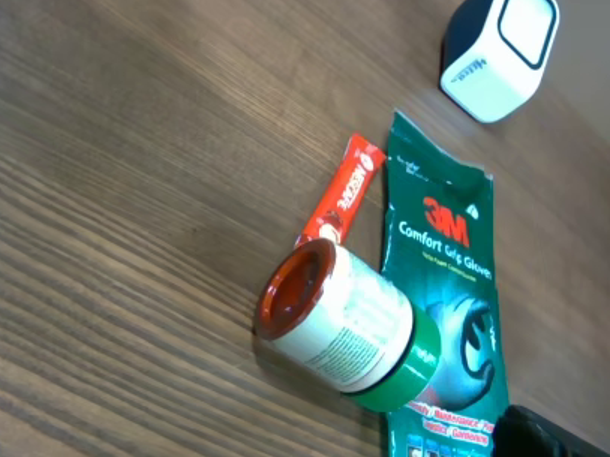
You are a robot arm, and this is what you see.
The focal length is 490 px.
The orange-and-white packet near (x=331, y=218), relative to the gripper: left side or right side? Right.
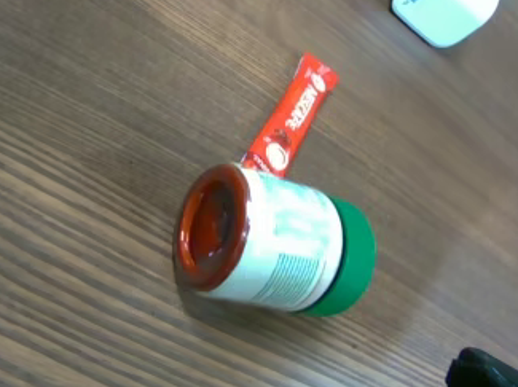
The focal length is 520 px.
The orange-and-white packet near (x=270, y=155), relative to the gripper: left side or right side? Right.
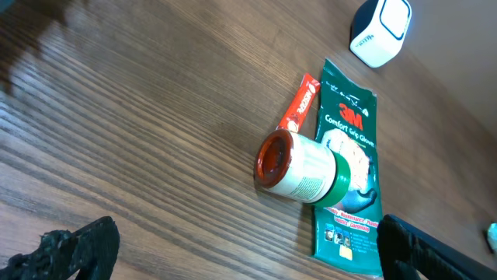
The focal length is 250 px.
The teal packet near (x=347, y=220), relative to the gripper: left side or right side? Right.
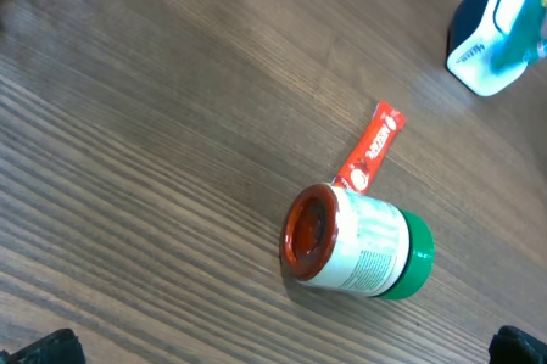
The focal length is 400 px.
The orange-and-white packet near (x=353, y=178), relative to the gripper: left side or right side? Right.
